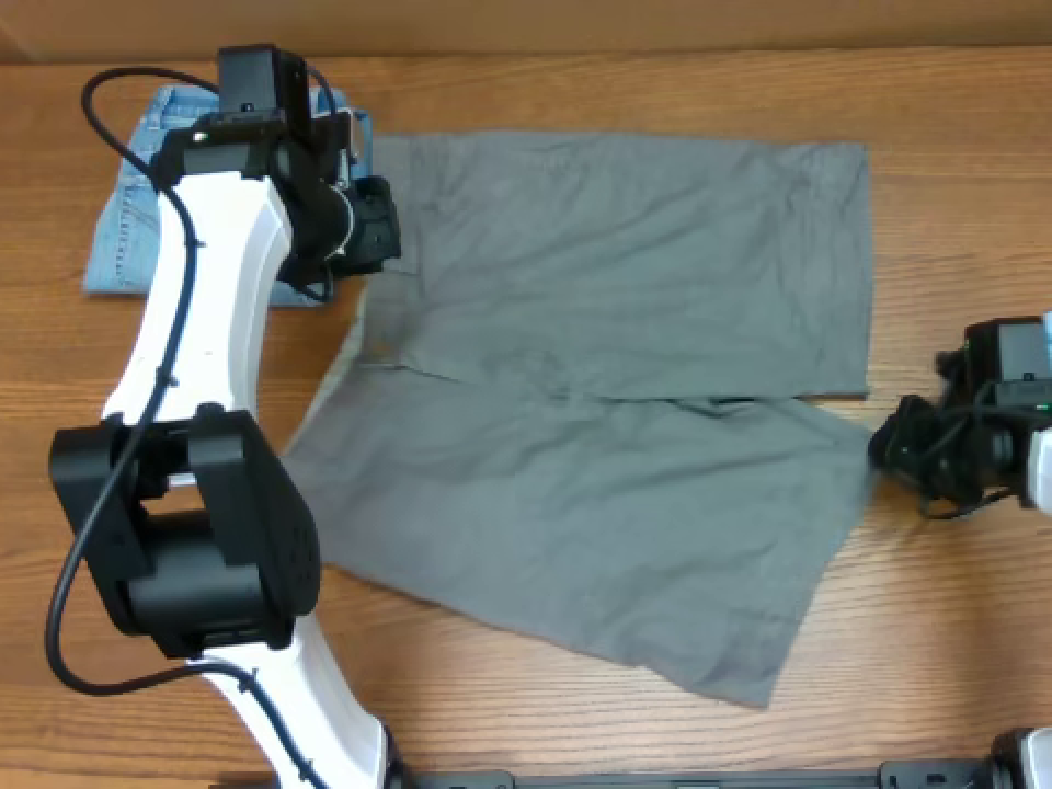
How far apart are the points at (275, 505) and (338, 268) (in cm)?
32.6
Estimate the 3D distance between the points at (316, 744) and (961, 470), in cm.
50.3
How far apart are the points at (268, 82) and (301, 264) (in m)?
0.16
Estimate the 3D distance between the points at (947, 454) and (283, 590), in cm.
51.4
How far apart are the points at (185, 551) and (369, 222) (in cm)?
34.8
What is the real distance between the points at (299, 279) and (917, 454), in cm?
51.6
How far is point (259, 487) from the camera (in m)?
0.47
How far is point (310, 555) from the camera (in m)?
0.54
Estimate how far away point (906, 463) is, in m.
0.83
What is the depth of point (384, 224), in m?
0.77
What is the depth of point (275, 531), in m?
0.49
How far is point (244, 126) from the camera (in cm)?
60.5
